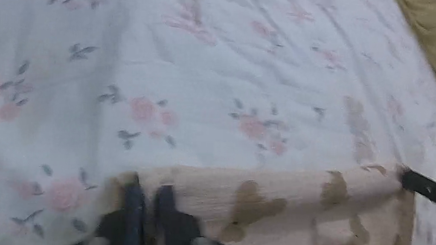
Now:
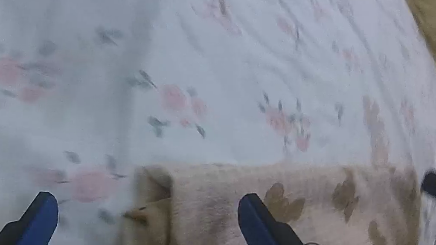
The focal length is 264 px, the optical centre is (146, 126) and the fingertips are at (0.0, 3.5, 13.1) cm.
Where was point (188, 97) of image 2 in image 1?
[158, 109]
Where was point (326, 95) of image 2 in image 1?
[304, 97]
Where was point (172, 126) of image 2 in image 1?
[141, 137]
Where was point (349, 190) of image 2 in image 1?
[326, 193]
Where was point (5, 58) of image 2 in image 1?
out of view
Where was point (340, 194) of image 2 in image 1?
[317, 198]
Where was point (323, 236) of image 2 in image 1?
[296, 240]
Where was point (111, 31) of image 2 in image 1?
[83, 46]
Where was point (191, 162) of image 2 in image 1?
[160, 172]
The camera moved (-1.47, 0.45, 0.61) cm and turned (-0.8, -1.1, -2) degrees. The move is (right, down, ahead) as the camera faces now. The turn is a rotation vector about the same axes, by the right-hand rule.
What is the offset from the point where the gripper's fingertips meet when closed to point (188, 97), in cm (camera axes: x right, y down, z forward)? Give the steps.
In image 1: (158, 109)
Lens distortion: small
With the camera's turn undone = (158, 109) rotated by (0.8, 1.1, 2) degrees = (164, 106)
Disparity in x = 164 - 188 = -24 px
Pixels from centre = 164 - 146 = 18 px
Depth = (focal length * move right - pixels from centre * move ahead) / disparity = (264 * (-1.47) - 18 * 0.61) / (-24) = (-388.08 - 10.98) / (-24) = -399.06 / (-24) = 16.6 cm
Right of the camera = (x - centre x) * depth / focal length = (188 - 146) * 16.6 / 264 = 2.6 cm
Down from the camera = (y - centre y) * depth / focal length = (97 - 126) * 16.6 / 264 = -1.8 cm
From the fingertips = (right, down, depth) - fingertips = (2.6, -1.8, 16.6) - (0.0, 3.5, 13.1) = (2.6, -5.3, 3.5) cm
Between the fingers? no
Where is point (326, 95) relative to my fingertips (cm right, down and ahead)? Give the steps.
In image 1: (304, 97)
Lens distortion: too large to triangulate
Depth ≈ 19.5 cm
Right of the camera ≈ 16.1 cm
Down from the camera ≈ -2.8 cm
From the fingertips = (right, down, depth) - fingertips = (16.1, -2.8, 19.5) - (0.0, 3.5, 13.1) = (16.1, -6.3, 6.4) cm
Between the fingers? no
